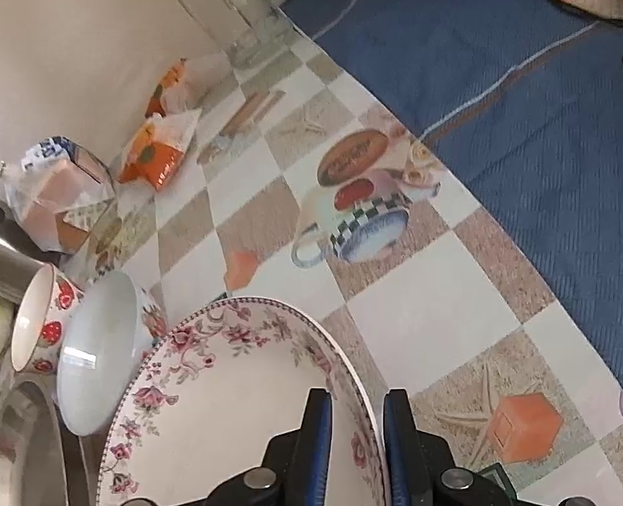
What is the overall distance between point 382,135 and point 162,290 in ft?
0.680

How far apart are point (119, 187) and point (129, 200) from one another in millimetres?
57

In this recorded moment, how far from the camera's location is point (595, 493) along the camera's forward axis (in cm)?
10.6

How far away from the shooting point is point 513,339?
15.6 cm

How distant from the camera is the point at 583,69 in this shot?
0.642 feet

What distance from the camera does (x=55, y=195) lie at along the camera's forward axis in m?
0.411

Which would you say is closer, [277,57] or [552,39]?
[552,39]

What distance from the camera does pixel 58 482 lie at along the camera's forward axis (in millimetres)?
253

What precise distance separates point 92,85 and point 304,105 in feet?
1.195

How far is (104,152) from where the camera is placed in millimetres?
551

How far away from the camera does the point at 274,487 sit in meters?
0.071

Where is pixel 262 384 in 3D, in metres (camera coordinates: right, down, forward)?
(-0.022, 0.056, 0.167)

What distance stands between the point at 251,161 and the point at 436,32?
185 millimetres

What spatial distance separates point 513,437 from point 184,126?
376mm

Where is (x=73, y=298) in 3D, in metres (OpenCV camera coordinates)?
(-0.229, 0.037, 0.339)

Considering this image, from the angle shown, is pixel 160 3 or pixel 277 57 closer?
pixel 277 57

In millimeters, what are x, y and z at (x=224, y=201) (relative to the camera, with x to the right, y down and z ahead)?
(-69, -42, 319)

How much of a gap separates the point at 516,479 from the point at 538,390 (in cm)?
3.8

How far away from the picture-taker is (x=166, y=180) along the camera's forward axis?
0.374m

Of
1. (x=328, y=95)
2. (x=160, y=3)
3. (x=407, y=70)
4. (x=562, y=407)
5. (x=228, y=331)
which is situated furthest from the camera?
(x=160, y=3)

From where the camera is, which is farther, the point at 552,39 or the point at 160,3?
the point at 160,3

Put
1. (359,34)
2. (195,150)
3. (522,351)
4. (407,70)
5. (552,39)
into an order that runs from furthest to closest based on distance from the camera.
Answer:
(195,150) > (359,34) > (407,70) > (552,39) > (522,351)

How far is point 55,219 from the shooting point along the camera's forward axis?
0.424 m
